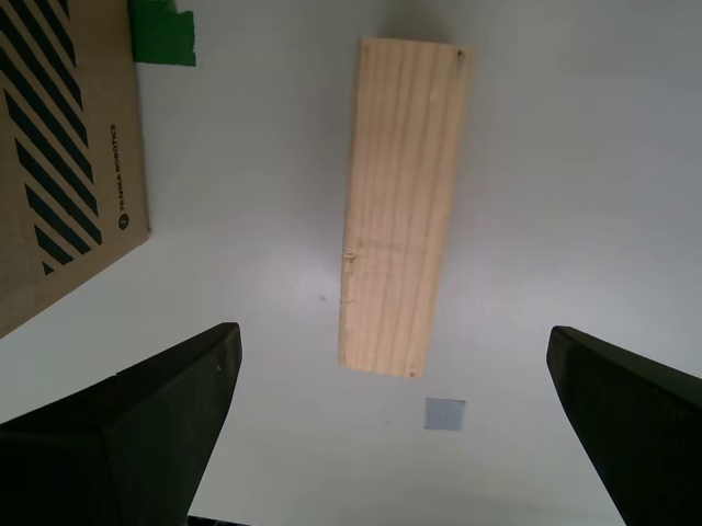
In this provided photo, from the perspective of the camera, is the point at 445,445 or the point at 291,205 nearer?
the point at 291,205

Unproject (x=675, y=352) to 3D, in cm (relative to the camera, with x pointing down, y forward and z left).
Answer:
(4.8, 23.2, -17.1)

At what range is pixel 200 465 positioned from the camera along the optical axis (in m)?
0.086

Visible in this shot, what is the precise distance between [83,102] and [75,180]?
3.1 centimetres

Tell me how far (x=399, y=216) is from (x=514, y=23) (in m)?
0.101

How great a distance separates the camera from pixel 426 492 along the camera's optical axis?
295 mm

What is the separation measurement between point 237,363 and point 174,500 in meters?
0.034

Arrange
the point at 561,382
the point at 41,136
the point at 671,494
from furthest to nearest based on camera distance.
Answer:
the point at 41,136
the point at 561,382
the point at 671,494

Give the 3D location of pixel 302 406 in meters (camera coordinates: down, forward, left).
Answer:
(0.091, 0.273, 0.038)

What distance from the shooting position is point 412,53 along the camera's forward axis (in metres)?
0.129

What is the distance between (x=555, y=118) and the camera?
0.190 m

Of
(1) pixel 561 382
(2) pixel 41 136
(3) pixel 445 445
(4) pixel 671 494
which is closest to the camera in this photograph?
(4) pixel 671 494

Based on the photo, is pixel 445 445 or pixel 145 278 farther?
pixel 445 445

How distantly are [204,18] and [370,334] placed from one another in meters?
0.155

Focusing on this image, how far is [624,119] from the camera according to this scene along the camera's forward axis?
18.8 centimetres

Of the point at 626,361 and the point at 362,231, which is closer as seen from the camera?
the point at 626,361

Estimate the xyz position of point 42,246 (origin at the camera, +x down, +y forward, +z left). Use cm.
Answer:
(-0.7, 15.5, 11.8)

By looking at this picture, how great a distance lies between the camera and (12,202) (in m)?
0.140

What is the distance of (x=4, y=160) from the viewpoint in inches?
5.32

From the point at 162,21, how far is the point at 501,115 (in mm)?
157

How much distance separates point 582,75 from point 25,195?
8.72 inches

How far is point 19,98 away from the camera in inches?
5.39

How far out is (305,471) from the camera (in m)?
0.298
